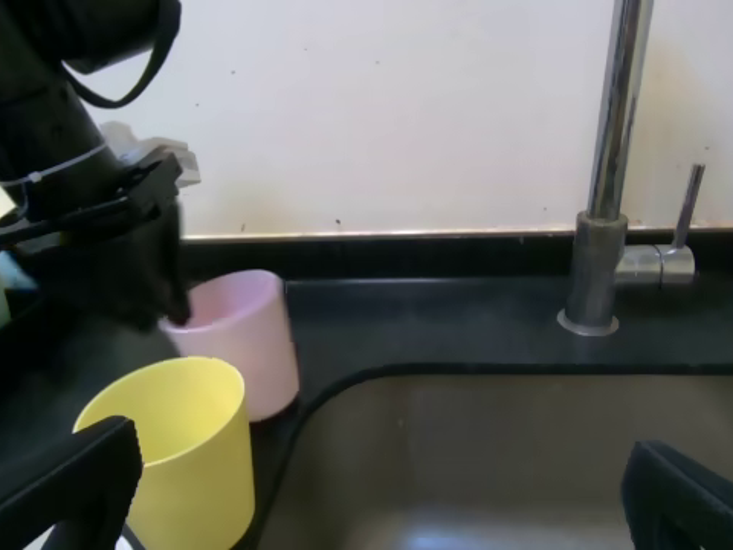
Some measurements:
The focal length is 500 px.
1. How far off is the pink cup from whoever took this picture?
12.0in
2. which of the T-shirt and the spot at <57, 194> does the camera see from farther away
The camera can't see the T-shirt from here.
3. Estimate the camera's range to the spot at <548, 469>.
13.0in
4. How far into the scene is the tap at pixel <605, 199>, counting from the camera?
15.4in
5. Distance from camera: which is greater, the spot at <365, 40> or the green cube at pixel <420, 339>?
This photo doesn't show any green cube.
